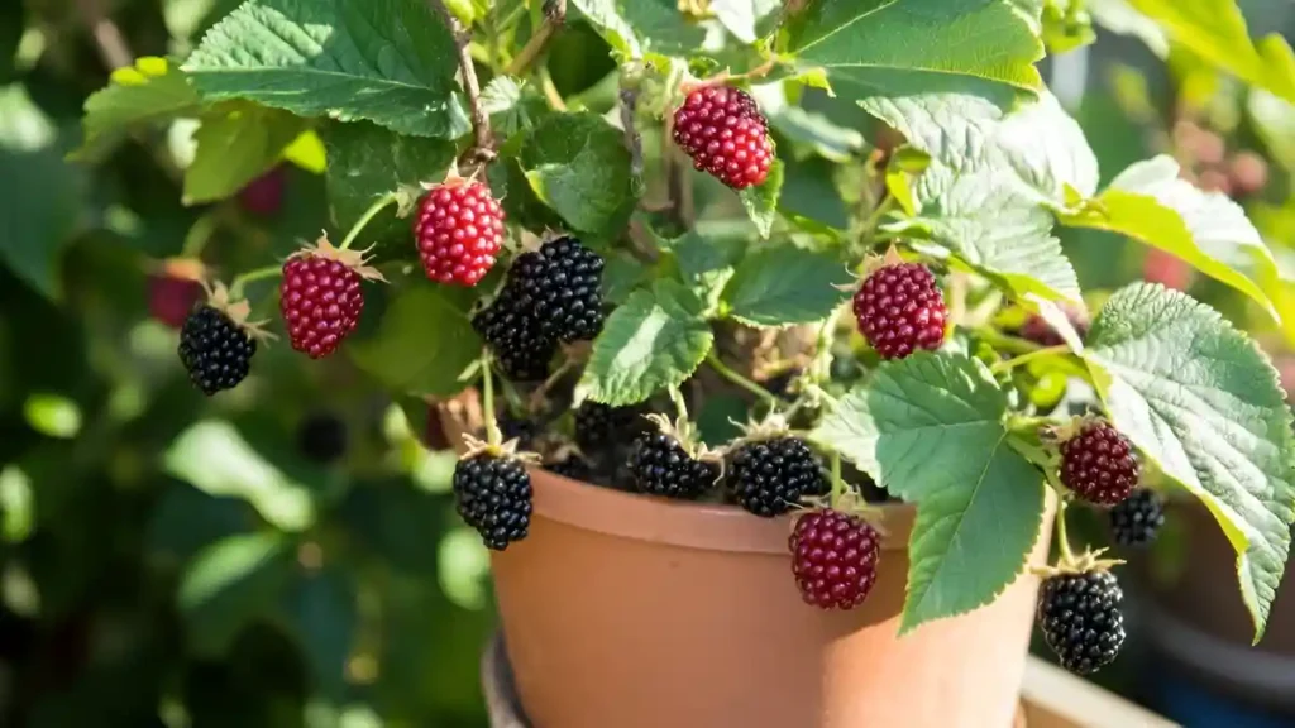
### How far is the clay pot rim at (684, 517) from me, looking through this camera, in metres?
0.468 metres

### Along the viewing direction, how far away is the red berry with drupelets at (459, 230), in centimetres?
43.7 centimetres

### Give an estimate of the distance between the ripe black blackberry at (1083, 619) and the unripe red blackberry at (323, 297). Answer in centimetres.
20.0 centimetres

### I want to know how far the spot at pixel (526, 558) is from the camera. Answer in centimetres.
50.5 centimetres

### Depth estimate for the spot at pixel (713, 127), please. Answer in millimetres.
434 millimetres

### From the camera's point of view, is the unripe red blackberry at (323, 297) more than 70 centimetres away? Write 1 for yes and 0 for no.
0

